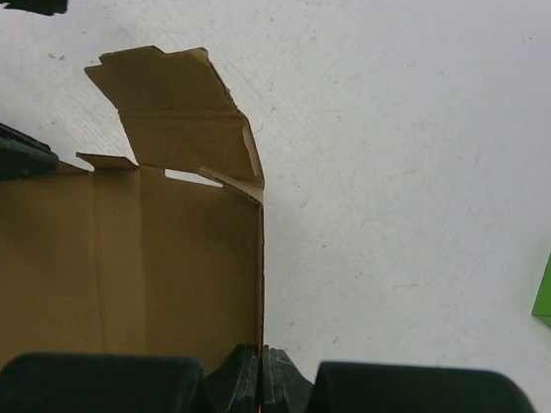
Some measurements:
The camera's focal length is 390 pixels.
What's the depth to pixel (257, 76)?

I'd say 29.5 cm.

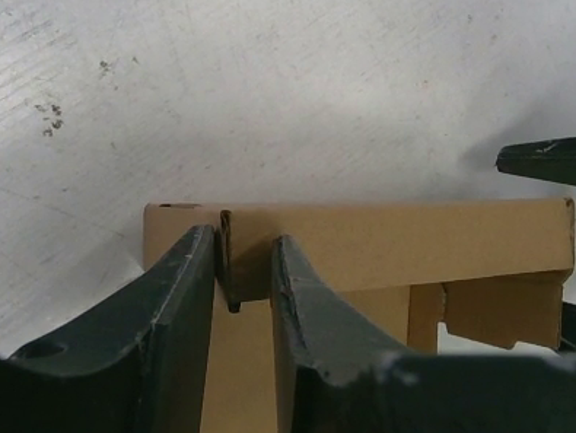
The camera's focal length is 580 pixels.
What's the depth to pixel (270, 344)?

I'd say 24.4 cm.

